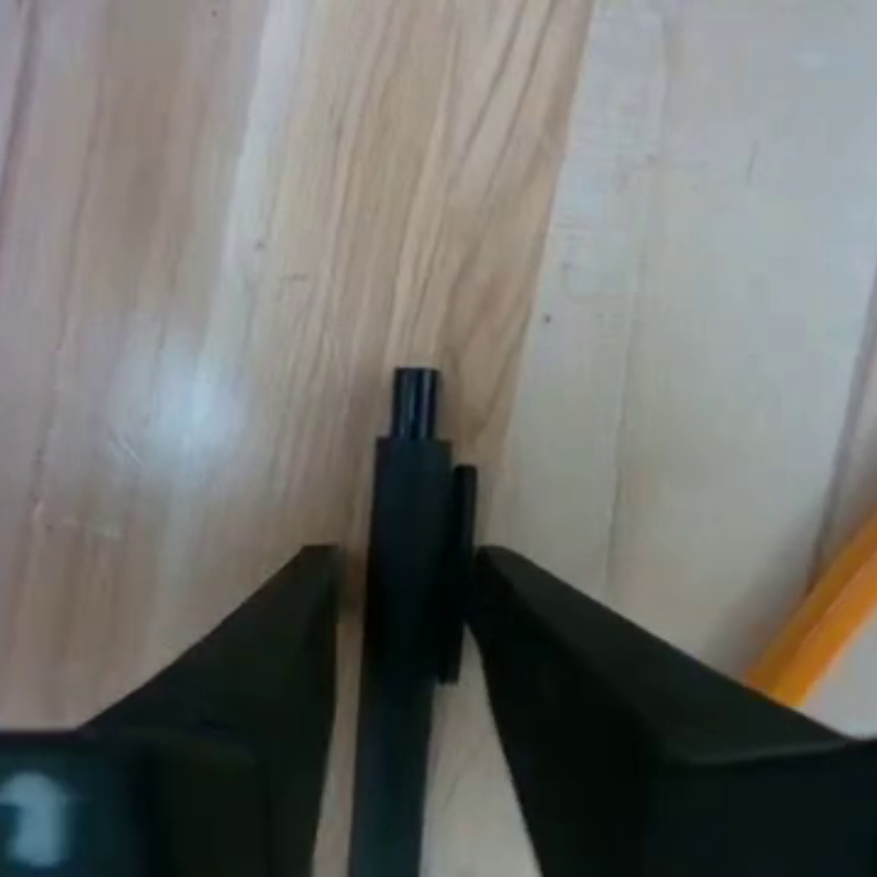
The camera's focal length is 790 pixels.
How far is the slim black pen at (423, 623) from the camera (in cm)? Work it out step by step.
True span ~ 1.1 cm
Opposite edges: (365, 619), (462, 626)
Span in the image = sqrt((462 - 365)**2 + (626 - 619)**2) = 97 px
Depth = focal length * true span / span in the image = 790 * 1.1 / 97 = 9.0 cm
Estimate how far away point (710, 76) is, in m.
0.089
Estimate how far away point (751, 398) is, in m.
0.091
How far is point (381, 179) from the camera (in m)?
0.093
